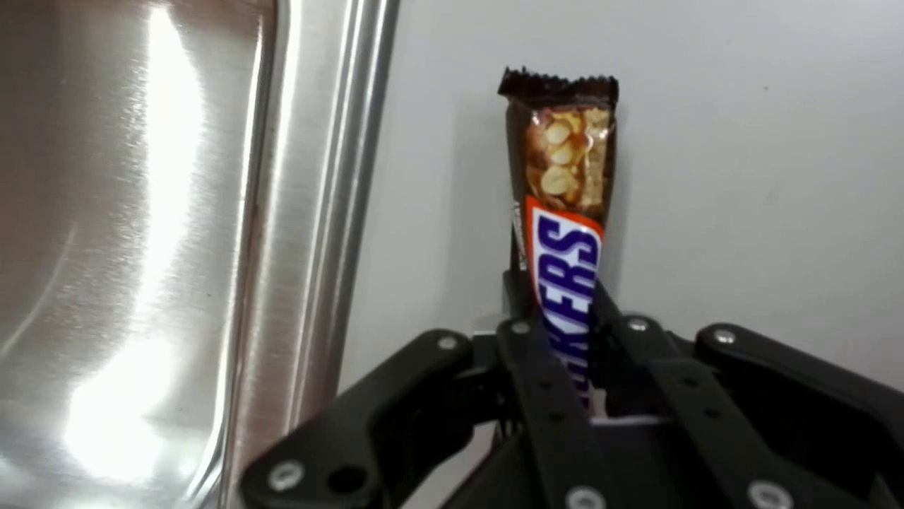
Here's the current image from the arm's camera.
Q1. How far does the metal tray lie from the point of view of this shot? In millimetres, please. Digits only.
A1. 170

